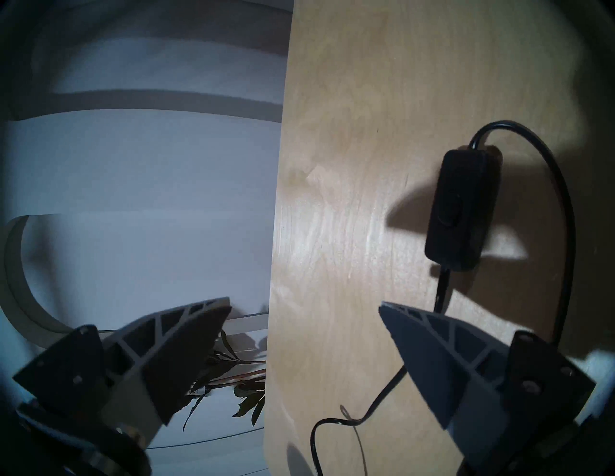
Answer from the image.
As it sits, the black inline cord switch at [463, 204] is two centimetres tall.
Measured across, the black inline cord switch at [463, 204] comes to three centimetres.
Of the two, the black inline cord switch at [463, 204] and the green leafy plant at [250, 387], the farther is the green leafy plant.
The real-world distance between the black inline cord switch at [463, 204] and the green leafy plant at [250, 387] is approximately one hundred seventy centimetres.
